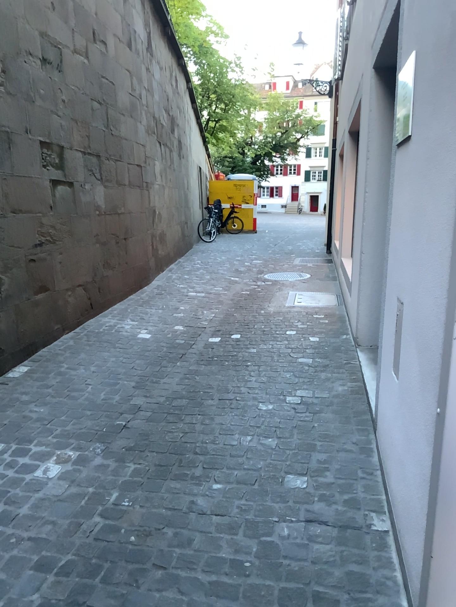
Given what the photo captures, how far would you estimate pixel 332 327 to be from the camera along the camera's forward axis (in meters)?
4.59

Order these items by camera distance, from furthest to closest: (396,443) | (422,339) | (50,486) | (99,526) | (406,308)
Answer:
(50,486) → (99,526) → (396,443) → (406,308) → (422,339)

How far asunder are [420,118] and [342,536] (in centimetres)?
149

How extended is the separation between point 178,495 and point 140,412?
0.89m

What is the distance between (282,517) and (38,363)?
2.45 meters

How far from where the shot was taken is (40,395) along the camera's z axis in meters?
3.20

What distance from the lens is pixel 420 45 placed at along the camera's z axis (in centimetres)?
156

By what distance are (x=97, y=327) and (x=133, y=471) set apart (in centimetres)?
247

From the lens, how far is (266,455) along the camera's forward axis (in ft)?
8.08

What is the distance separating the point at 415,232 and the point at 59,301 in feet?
11.1

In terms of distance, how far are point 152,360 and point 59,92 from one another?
2536 mm

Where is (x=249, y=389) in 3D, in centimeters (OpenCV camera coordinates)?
(15, 60, 329)

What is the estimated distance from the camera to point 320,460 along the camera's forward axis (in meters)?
2.39

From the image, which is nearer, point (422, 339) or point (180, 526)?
point (422, 339)

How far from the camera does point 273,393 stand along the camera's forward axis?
319cm

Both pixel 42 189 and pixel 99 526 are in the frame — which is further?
pixel 42 189

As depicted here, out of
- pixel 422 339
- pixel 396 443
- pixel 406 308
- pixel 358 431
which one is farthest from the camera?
pixel 358 431

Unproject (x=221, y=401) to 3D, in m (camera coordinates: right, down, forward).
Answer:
(-0.04, 0.64, 3.12)

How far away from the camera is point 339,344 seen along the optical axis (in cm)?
412

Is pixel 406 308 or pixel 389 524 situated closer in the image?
pixel 406 308

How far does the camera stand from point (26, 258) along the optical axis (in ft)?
12.6

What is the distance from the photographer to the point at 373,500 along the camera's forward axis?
81.6 inches

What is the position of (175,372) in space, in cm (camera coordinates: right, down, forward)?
(-37, 54, 362)
